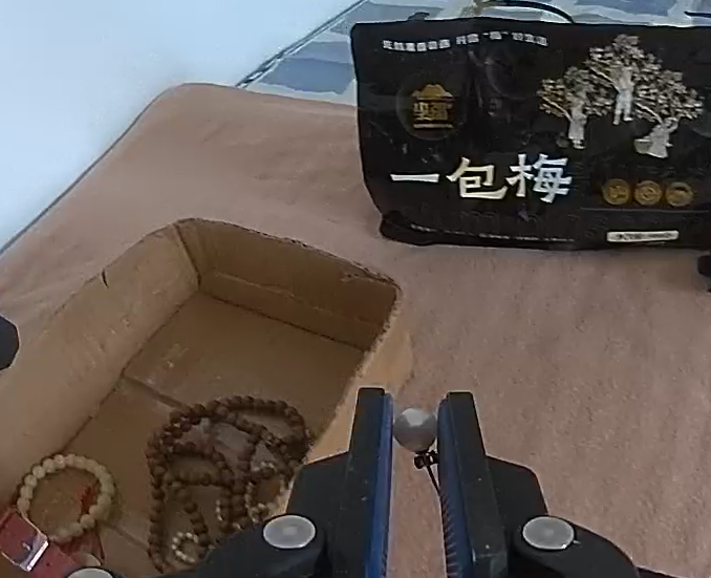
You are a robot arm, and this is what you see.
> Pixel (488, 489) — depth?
The depth of pixel (488, 489) is 3.4 in.
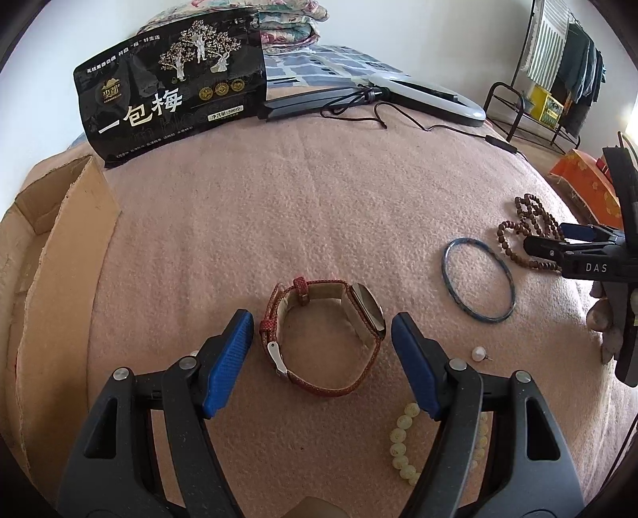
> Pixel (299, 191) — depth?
The depth of pixel (299, 191) is 7.4 in.
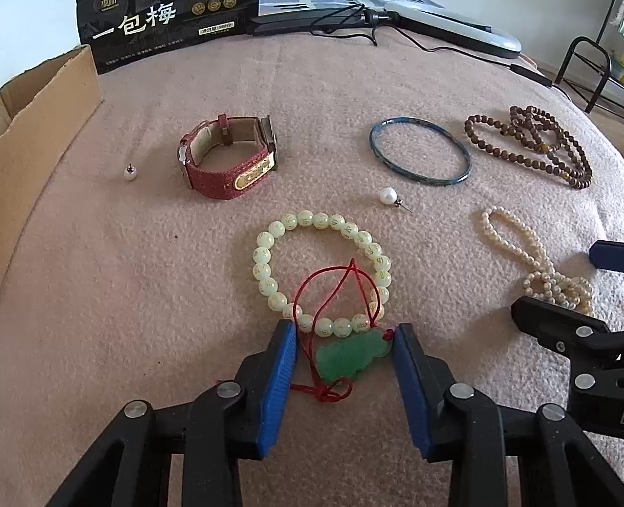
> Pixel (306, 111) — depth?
The depth of pixel (306, 111) is 8.2 in.
